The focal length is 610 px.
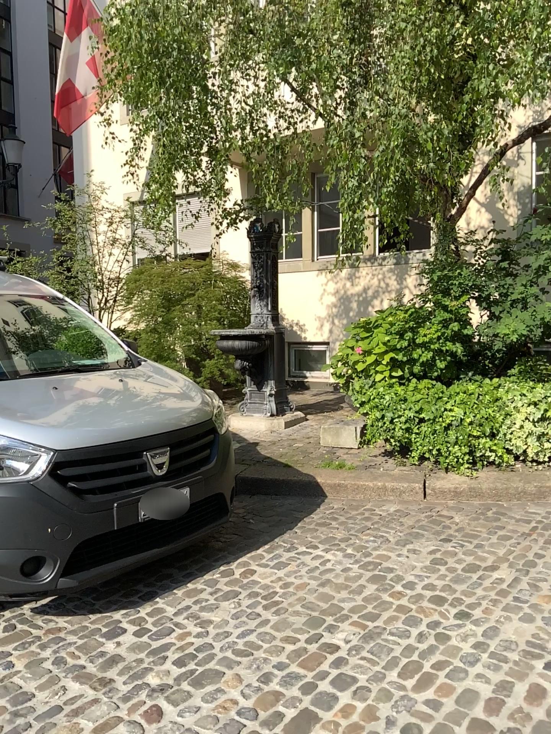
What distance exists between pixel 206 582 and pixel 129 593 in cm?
38

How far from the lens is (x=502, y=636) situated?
2441 millimetres

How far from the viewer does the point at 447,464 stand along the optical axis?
4.64 m

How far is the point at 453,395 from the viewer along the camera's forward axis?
464 cm

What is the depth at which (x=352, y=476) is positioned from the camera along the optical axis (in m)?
4.72

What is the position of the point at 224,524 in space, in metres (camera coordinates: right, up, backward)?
(-0.33, -1.00, -3.83)

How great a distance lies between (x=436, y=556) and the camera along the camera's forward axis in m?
3.24

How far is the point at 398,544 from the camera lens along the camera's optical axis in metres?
3.41

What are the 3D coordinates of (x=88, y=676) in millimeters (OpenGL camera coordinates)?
(-704, -1171, -2293)

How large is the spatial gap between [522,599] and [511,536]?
2.49 ft

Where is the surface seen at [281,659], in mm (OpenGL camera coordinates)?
(18, -1135, -2352)

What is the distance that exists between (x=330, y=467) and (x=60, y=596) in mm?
2549

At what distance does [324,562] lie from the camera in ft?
10.6

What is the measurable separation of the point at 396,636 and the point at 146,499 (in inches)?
49.2

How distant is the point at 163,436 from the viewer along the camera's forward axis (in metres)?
2.97

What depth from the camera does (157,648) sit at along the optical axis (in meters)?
2.46
